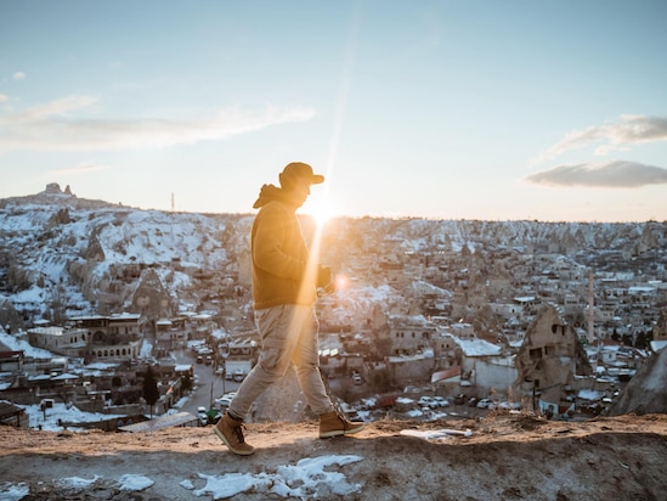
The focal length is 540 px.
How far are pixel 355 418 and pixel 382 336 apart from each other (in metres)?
15.9

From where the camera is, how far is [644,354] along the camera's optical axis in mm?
24392

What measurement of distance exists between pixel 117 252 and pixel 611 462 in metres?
65.5

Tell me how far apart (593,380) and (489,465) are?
37.0ft

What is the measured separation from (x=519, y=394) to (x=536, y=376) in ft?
1.71

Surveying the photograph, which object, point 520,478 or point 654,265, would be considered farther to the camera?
point 654,265

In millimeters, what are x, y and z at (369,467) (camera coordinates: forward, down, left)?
(2465, 995, -167)

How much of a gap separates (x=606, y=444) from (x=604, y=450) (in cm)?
7

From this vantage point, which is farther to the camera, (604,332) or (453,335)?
(604,332)

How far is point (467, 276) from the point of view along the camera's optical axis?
64.8m

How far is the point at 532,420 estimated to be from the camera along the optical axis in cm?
346

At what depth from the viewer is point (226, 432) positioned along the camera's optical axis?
2660mm

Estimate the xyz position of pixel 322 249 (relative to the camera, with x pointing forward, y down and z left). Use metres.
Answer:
(78.31, -0.08, 1.60)

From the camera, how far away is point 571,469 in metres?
2.53

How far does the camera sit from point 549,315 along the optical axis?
10.9 m

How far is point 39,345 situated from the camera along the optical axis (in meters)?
28.7

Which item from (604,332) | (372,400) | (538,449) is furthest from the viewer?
(604,332)

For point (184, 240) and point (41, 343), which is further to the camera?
point (184, 240)

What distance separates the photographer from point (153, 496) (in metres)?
2.25

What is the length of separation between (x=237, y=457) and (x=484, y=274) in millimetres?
67085

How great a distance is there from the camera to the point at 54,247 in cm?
6070

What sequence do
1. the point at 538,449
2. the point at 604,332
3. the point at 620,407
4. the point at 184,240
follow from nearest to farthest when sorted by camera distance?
the point at 538,449 → the point at 620,407 → the point at 604,332 → the point at 184,240

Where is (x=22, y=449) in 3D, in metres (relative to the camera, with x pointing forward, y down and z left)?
(2.72, 1.01, 1.58)
